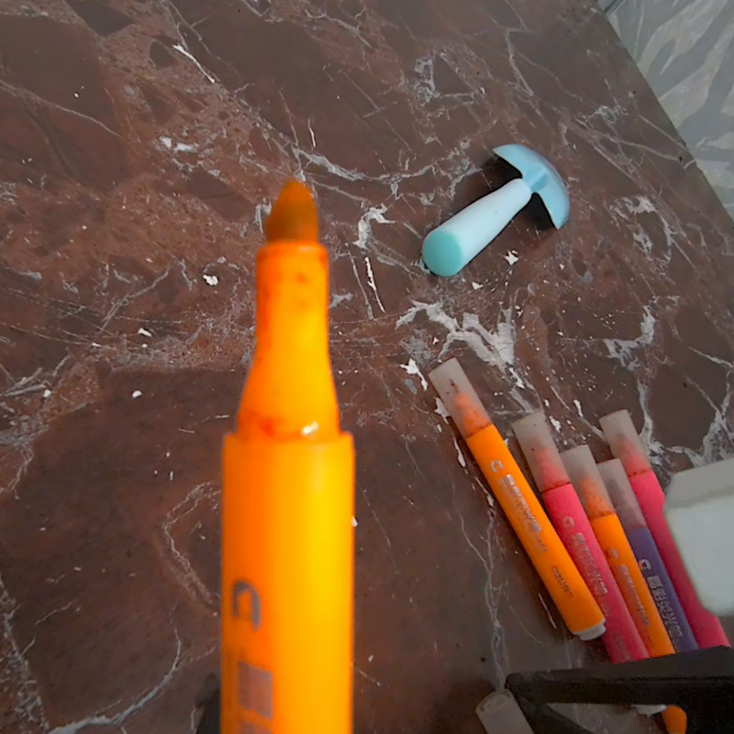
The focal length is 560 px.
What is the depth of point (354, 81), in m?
0.366
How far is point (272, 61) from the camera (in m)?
0.333
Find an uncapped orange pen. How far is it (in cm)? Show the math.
Position in the image: (286, 517)
Opposite edges: (222, 546), (354, 547)
Span in the image = √((354 - 222)² + (547 - 546)²) = 132 px
Actual span ≈ 1.4 cm
Distance = focal length · actual span / span in the image = 560 · 1.4 / 132 = 5.9 cm
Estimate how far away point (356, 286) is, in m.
0.288
